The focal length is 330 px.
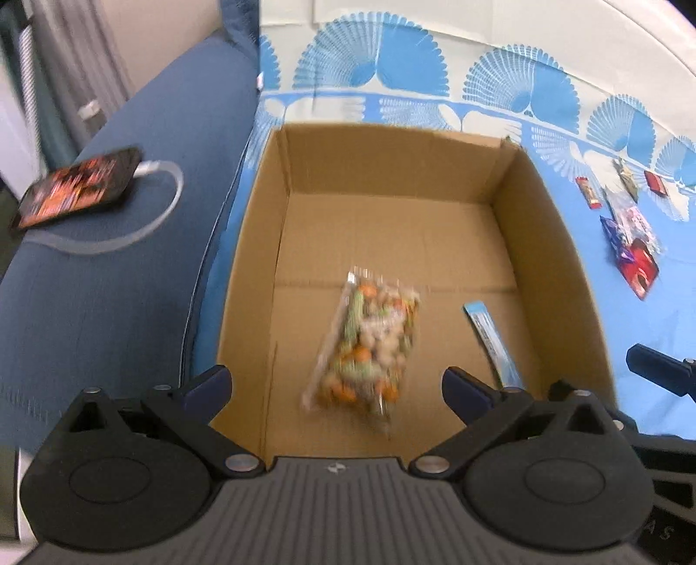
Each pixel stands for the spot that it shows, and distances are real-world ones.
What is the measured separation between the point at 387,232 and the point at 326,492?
0.319 meters

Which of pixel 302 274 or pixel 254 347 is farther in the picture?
pixel 302 274

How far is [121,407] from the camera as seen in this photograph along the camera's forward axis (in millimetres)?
78

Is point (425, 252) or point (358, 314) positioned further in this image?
point (425, 252)

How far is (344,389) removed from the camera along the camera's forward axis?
244 millimetres

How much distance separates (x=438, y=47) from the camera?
40.7cm

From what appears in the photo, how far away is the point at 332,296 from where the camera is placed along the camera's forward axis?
0.309 m

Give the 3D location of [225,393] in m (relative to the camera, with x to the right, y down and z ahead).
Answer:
(-0.048, 0.043, 0.125)

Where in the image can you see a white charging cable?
(135, 237)

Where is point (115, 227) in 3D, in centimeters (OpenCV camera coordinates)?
(-17.9, -5.1, 21.1)

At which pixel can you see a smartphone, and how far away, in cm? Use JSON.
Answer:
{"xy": [81, 187], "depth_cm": 20.8}

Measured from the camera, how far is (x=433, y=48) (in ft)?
1.340

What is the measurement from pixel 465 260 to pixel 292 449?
0.836ft

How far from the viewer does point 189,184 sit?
0.282 m

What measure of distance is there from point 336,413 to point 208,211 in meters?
0.244

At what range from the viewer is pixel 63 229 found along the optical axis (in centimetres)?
19.4

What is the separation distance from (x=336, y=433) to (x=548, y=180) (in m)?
0.500

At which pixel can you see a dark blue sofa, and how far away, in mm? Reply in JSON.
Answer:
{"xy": [109, 278], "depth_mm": 200}

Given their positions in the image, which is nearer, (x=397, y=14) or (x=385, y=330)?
(x=385, y=330)

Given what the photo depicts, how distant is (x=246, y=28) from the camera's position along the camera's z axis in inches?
15.62
